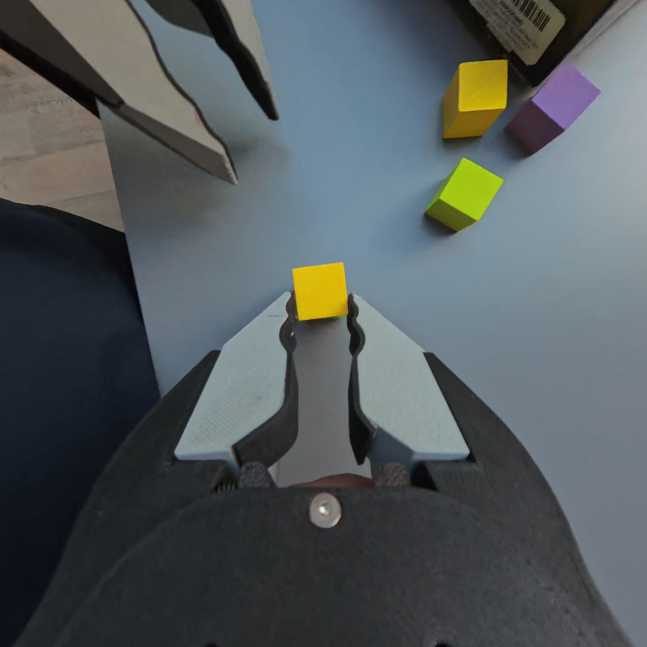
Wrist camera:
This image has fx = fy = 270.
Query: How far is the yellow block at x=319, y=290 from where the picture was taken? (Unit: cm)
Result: 13.4 centimeters.
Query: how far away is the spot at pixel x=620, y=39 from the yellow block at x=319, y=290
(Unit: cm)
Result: 23.5 centimeters.
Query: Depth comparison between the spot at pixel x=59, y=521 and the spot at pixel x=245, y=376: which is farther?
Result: The spot at pixel x=59, y=521.
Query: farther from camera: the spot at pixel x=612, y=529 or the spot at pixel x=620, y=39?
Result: The spot at pixel x=612, y=529.
